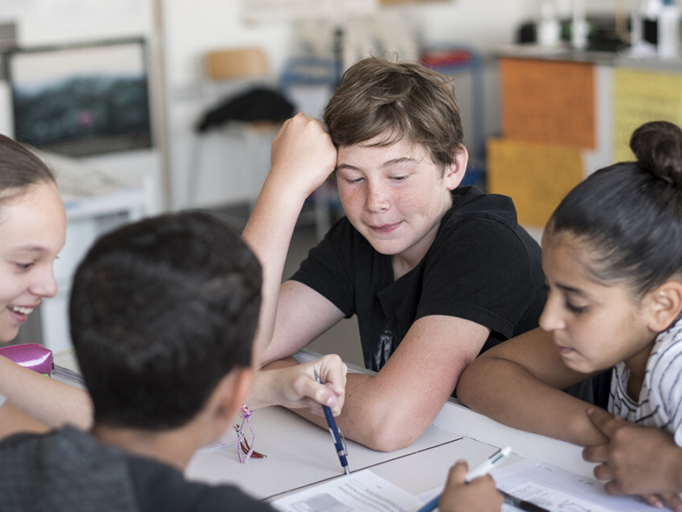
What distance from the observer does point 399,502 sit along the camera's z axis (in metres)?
1.18

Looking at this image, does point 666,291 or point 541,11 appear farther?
point 541,11

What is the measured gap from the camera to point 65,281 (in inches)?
114

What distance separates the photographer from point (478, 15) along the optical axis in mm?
6408

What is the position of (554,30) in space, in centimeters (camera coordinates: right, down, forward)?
(101, -106, 487)

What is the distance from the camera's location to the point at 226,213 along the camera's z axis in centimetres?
559

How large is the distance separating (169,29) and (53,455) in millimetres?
4683

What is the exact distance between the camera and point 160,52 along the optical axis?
17.3 feet

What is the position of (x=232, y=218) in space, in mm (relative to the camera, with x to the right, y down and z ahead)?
(-589, -203, 5540)

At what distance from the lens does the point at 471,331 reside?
1.45 m

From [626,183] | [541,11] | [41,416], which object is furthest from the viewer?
[541,11]

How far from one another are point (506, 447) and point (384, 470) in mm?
211

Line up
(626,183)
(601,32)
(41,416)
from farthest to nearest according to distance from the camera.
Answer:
(601,32) > (41,416) > (626,183)

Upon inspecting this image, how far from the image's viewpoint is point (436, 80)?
1.59 m

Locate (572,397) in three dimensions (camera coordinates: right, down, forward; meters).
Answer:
(0.29, 0.18, 1.30)

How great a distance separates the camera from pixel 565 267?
3.88ft

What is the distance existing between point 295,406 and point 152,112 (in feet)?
13.6

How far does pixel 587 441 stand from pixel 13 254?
28.8 inches

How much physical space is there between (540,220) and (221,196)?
176 centimetres

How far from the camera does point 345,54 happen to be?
528 cm

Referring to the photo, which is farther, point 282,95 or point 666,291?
point 282,95

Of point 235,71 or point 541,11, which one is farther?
point 541,11

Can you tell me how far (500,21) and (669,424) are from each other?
5.69 meters
